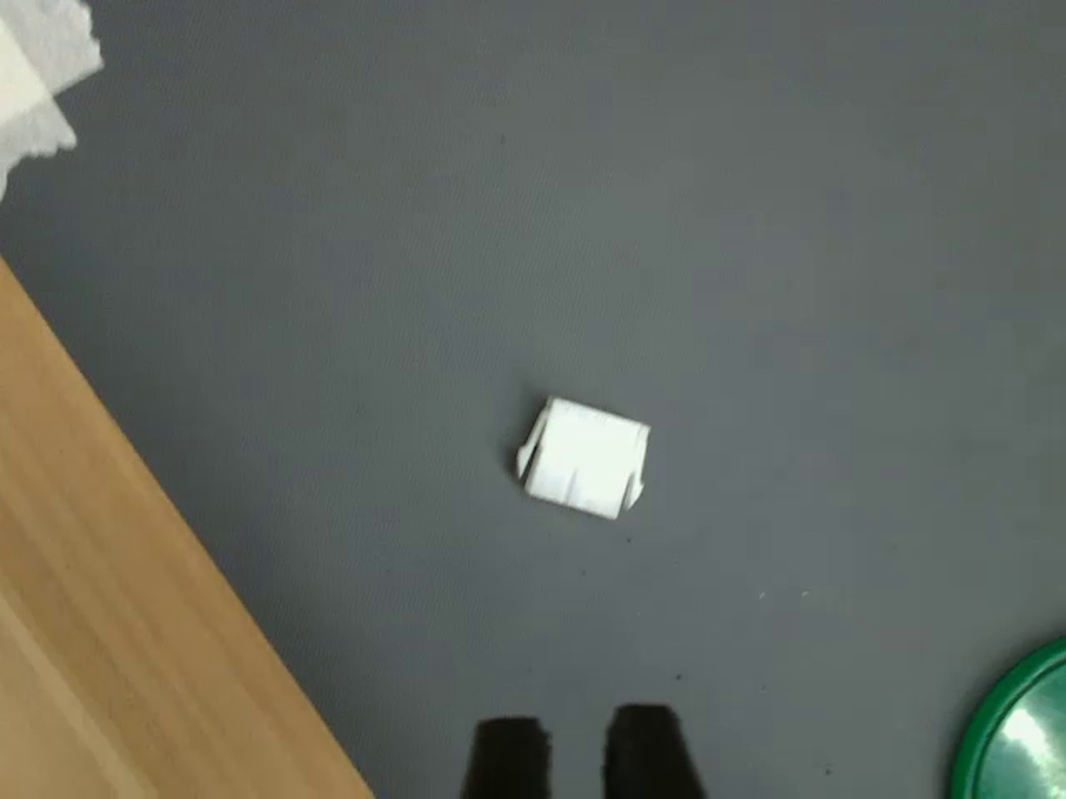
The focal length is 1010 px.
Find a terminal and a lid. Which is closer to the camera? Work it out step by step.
Terminal: at (582, 458), depth: about 24.6 cm
Lid: at (1025, 741), depth: about 27.7 cm
Compare the depths: 24.6 < 27.7
Closer: terminal
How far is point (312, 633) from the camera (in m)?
0.249
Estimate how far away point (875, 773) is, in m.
0.273
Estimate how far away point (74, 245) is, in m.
0.237
